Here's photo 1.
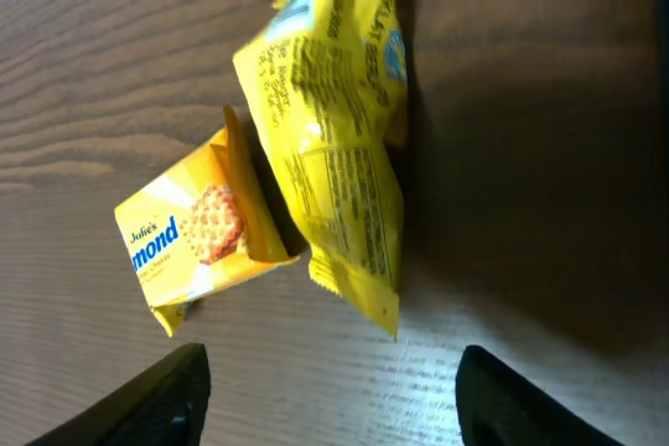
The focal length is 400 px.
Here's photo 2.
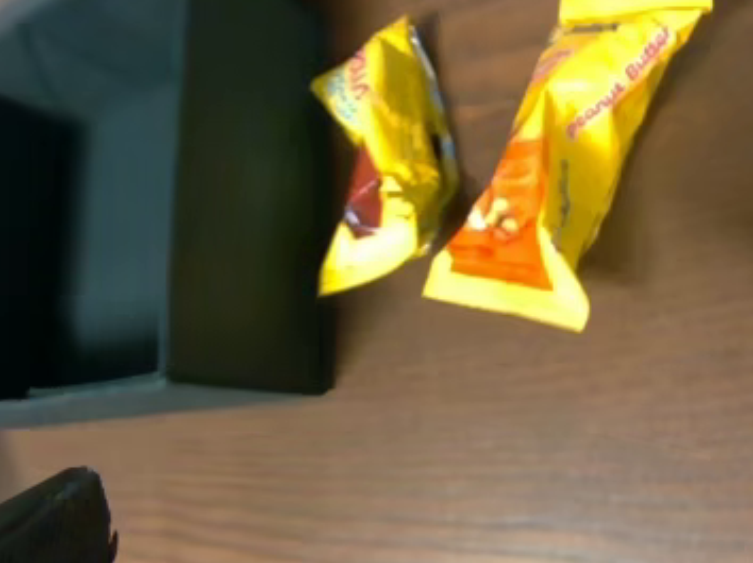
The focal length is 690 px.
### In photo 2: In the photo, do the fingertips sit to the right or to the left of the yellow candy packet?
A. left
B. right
A

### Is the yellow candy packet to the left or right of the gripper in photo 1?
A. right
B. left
B

